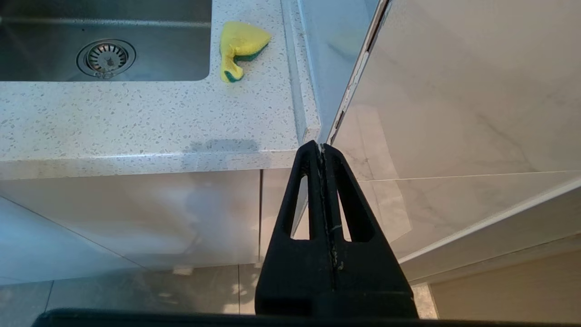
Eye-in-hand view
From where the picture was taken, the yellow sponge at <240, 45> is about 33.6 cm away.
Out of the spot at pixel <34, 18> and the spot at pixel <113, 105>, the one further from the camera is the spot at pixel <34, 18>.
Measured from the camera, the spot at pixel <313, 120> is 27.3 cm away.
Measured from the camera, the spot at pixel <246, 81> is 33.7 cm away.
